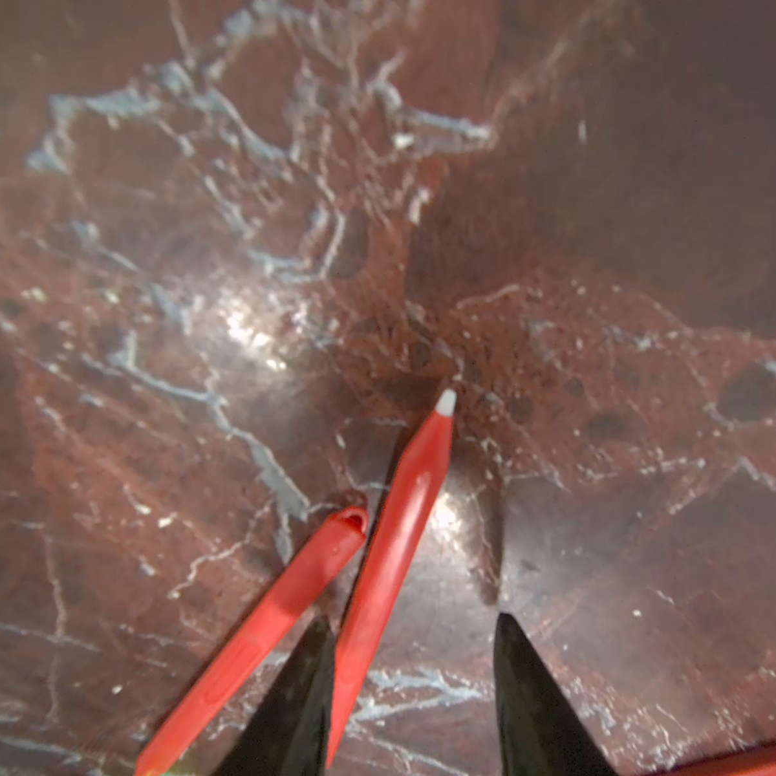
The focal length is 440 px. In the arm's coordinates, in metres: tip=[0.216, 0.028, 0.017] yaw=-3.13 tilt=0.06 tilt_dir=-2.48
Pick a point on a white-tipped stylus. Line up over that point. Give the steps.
White-tipped stylus: pixel (396, 524)
Where the gripper would land: (410, 607)
Offset right in the picture ≈ -0.003 m
Offset up in the picture ≈ 0.027 m
Picture right, in the arm's axes = (cos(yaw), sin(yaw)) = (cos(-3.13), sin(-3.13)) = (-1.000, -0.012)
Picture up, in the arm's axes = (-sin(yaw), cos(yaw)) = (0.012, -1.000)
Move = offset right × picture right + offset up × picture up = -0.003 × (-1.000, -0.012) + 0.027 × (0.012, -1.000) = (0.003, -0.027) m
Goal = tip + move = (0.216, 0.028) + (0.003, -0.027) = (0.219, 0.001) m
Length of the move = √(0.003² + (-0.027)²) = 0.027 m
Lined up to begin with (within 0.02 m)? 0.027 ≥ 0.02, so no
